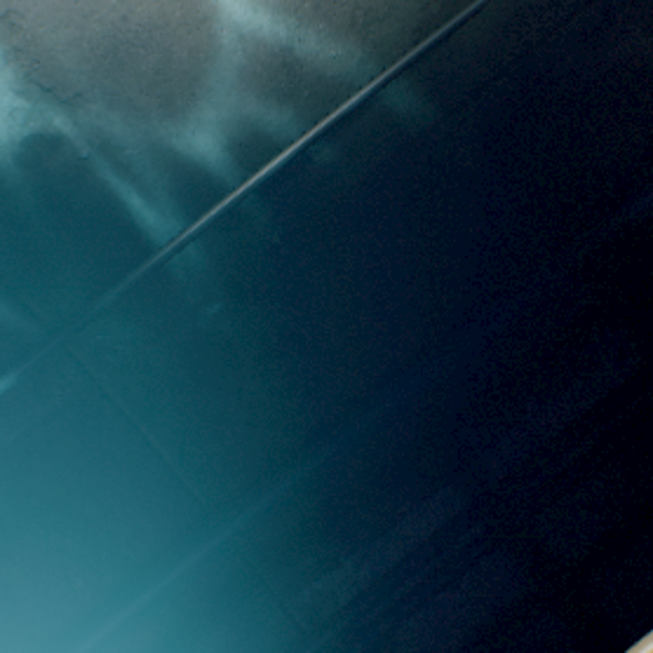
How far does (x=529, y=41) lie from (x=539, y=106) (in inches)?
8.1

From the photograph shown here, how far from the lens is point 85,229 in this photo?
228 centimetres

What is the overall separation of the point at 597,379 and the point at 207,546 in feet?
4.61

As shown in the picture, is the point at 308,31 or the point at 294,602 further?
the point at 294,602

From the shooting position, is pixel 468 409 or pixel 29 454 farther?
pixel 468 409

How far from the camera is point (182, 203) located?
2.34 metres

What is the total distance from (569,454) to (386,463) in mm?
631

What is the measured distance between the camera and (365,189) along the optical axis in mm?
2443

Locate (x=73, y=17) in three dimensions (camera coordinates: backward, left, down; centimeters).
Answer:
(-206, 67, -82)

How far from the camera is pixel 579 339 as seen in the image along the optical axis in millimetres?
2540

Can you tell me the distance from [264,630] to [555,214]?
1.70m

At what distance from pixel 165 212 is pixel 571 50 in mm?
1396

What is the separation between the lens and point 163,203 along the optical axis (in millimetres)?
2323

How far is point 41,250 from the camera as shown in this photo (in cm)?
227

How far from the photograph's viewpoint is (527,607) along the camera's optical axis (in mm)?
2529

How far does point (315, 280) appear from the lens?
8.07 ft

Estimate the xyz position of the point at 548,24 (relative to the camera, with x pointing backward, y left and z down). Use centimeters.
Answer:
(-241, -71, -96)

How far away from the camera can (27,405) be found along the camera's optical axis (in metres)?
2.33

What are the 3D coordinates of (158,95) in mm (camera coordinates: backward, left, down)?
(-2220, 484, -668)

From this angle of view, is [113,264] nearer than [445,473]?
Yes

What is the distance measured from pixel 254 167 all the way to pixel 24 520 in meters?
1.29
